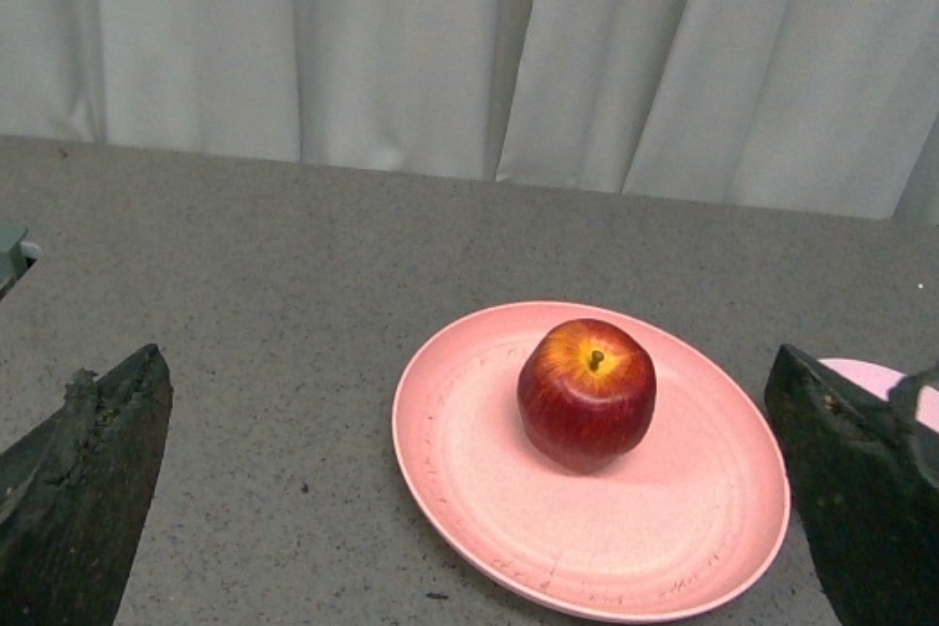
To centre the plate @ (657, 536) by trimming the frame, which side should I trim, right or left?
1: right 2: left
2

Would a sideways shift to the camera's left take the gripper away from or toward the apple @ (585, 389)?
1: toward 2: away from
2

Hooking the plate @ (657, 536) and towing it rightward across the picture would take it which way, toward the centre or away from the centre?
1: toward the centre 2: away from the centre
2

